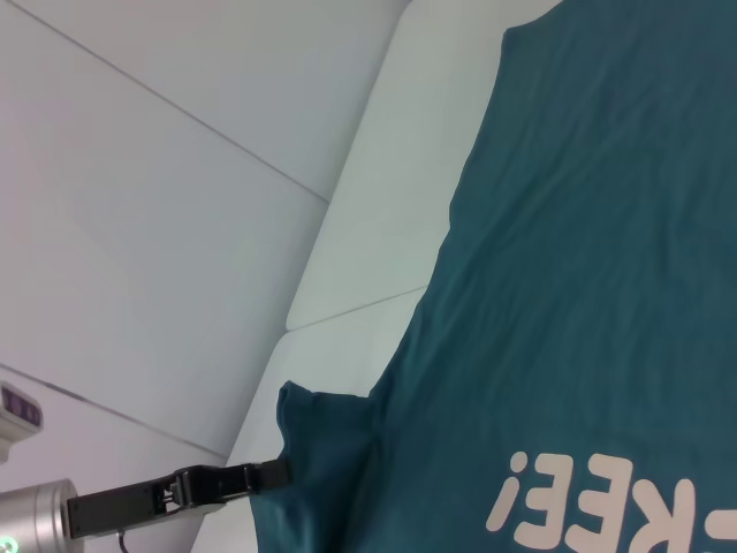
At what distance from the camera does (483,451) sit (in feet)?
1.531

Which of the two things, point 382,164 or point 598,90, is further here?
point 382,164

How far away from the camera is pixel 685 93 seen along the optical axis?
47.3 centimetres

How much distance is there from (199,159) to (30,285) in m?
0.270

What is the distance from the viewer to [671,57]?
0.503 meters

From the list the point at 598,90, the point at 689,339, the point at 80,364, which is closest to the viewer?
the point at 689,339

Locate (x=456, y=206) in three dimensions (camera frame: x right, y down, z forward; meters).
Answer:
(0.077, -0.069, 0.658)

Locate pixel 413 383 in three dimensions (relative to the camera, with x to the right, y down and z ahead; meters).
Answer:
(0.031, 0.083, 0.563)

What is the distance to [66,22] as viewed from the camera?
0.884 m

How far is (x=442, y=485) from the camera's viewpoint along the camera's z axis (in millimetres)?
481

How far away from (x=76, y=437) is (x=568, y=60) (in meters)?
0.678

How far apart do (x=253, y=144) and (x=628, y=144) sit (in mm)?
623

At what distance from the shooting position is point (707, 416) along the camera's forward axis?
0.345m

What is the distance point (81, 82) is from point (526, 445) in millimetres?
733

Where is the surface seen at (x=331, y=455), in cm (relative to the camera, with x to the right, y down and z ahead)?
(-3.5, 14.0, 55.8)

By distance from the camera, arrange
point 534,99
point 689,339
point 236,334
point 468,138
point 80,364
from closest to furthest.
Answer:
point 689,339
point 534,99
point 468,138
point 80,364
point 236,334

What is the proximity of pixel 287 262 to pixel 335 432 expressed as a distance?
18.37 inches

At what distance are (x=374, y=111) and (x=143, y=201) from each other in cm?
36.6

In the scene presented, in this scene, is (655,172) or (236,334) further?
(236,334)

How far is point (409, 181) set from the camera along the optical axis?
0.809m

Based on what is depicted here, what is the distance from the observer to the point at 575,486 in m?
0.392

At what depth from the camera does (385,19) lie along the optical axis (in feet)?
3.819
